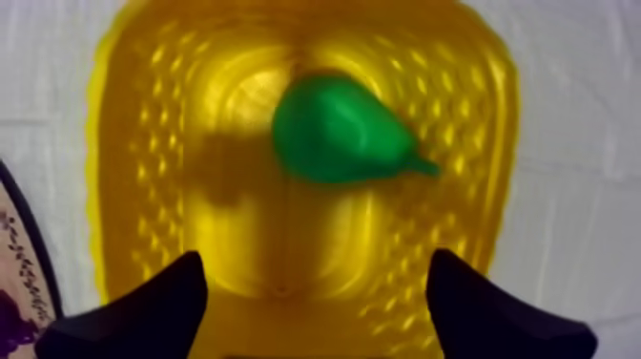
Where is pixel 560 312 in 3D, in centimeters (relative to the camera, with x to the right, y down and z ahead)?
(23.1, 13.2, 30.4)

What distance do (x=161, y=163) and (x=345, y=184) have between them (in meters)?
0.115

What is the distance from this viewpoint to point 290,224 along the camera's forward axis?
9.49 inches

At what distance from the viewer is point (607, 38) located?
0.251 m

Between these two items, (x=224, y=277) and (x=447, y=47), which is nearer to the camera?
(x=447, y=47)

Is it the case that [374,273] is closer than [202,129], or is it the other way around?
[202,129]

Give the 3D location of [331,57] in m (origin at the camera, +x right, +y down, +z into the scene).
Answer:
(0.000, -0.076, 0.220)

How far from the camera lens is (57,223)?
22.1 cm

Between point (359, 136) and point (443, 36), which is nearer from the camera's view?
point (443, 36)

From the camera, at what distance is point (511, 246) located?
0.277m

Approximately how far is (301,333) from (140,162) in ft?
0.485

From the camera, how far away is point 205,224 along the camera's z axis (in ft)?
0.758

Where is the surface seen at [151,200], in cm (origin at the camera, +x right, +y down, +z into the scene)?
(-9.1, 1.0, 17.2)

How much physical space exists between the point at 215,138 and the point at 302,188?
0.064 meters

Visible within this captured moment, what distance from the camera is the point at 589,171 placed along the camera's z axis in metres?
0.275

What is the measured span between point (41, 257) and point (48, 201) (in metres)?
0.047

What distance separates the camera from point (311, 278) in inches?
9.88

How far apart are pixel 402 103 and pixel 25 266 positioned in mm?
304

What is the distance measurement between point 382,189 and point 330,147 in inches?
1.86

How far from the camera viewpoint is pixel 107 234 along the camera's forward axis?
0.131 metres

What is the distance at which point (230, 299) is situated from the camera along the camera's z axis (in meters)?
0.242
